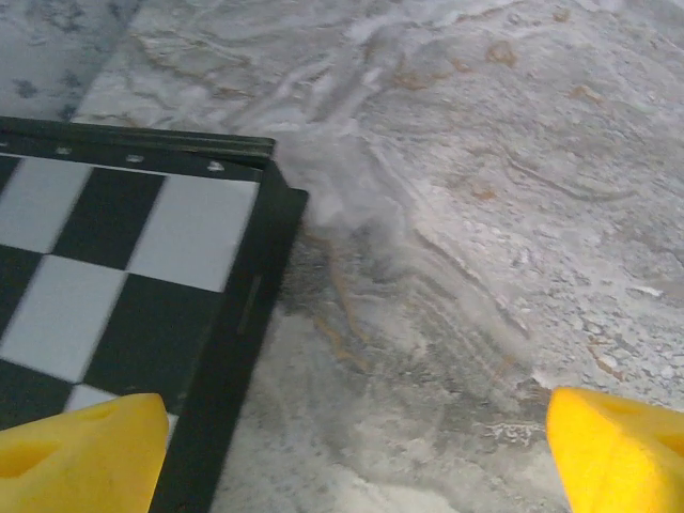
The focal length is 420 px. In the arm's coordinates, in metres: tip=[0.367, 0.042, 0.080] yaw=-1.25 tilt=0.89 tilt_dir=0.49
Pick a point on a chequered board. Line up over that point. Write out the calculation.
Chequered board: at (97, 268)
Spot straight below the gripper: (389, 427)
Gap right in the picture ≈ -0.100 m
Gap up in the picture ≈ 0.052 m
Picture right, in the arm's axes = (cos(yaw), sin(yaw)) = (cos(-1.25), sin(-1.25)) = (0.315, -0.949)
Picture up, in the arm's axes = (-sin(yaw), cos(yaw)) = (0.949, 0.315)
Move = gap right * picture right + gap up * picture up = -0.100 * (0.315, -0.949) + 0.052 * (0.949, 0.315) = (0.018, 0.111) m
New position = tip + move = (0.367, 0.042) + (0.018, 0.111) = (0.385, 0.153) m
Length of the move = sqrt(0.018^2 + 0.111^2) = 0.112 m
Already lined up (within 0.02 m)? 0.112 >= 0.02, so no
